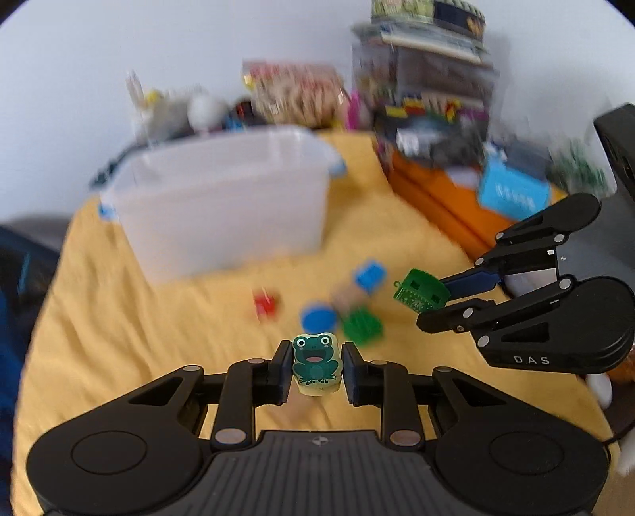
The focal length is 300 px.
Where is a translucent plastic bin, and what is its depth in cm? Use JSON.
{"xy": [222, 206], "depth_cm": 30.2}
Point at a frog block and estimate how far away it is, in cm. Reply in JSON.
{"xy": [314, 364], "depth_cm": 14.0}
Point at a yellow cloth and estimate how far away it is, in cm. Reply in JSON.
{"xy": [159, 337], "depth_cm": 28.6}
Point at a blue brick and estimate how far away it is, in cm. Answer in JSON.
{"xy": [370, 275], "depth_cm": 34.7}
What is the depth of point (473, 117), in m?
0.462
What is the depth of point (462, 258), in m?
0.394
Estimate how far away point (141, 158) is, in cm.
35.6
